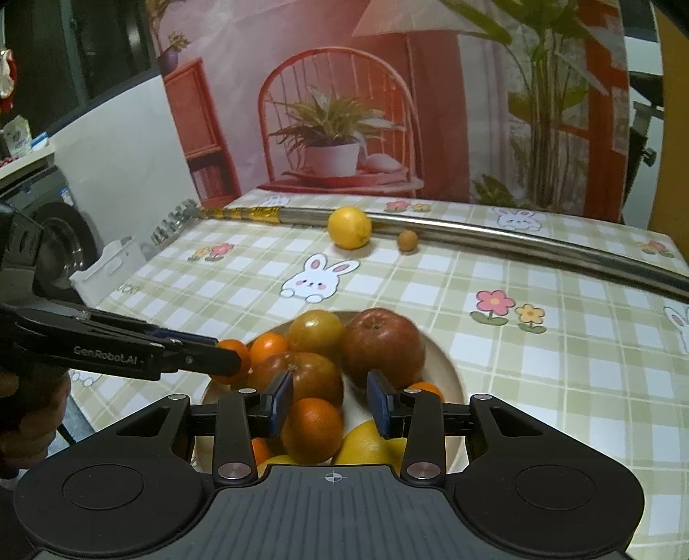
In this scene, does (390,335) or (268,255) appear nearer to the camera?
(390,335)

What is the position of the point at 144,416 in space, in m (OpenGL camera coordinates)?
(-0.052, -0.032, -0.075)

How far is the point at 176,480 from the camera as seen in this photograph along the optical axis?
0.162 feet

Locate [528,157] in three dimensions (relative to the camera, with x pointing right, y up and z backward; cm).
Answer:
(41.9, 30.6, -54.2)

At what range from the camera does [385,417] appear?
9.9 cm

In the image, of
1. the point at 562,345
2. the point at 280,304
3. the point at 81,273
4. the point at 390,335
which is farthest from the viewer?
the point at 81,273

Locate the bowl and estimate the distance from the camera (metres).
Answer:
(452,379), 0.211 metres

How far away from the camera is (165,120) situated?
110.8 cm

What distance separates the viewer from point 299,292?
0.368 metres

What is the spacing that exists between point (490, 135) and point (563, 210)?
9.28 inches

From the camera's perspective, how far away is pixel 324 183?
2.616 feet

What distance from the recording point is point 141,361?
0.143m

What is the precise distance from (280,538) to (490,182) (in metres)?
0.750

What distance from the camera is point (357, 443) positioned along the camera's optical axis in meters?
0.164

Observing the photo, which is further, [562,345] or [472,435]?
[562,345]

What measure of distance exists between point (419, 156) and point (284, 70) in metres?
0.385

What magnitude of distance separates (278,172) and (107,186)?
1.006 metres

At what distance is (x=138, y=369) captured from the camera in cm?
14.2
